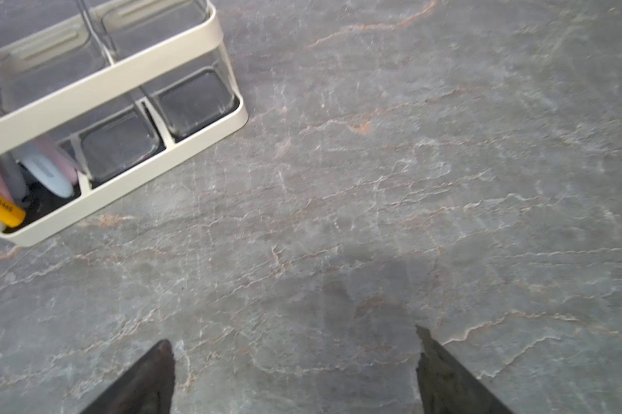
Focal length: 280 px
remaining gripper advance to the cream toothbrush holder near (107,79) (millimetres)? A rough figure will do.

Approx. 138 millimetres.

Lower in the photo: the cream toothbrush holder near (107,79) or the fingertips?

The fingertips.

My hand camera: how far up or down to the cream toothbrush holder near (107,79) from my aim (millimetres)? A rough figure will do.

70 millimetres up.

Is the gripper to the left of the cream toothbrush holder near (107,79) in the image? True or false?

False.

